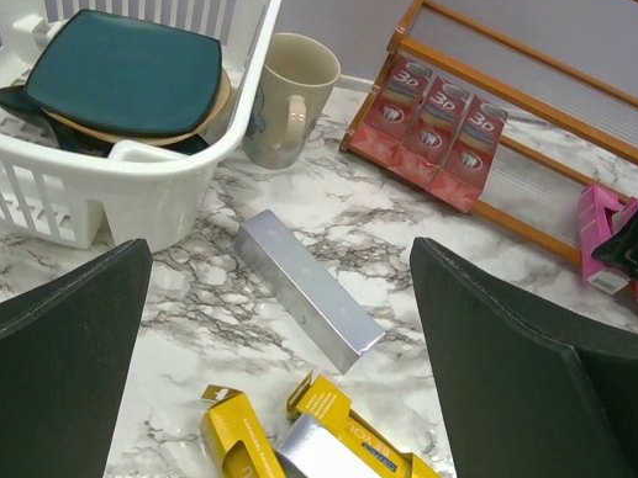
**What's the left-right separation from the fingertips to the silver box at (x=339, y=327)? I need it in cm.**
It comes to 4.4 cm to the right.

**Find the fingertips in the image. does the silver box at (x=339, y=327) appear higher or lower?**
In the image, the silver box at (x=339, y=327) appears lower than the fingertips.

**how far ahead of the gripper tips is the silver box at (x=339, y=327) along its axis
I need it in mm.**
Close to 100 mm.

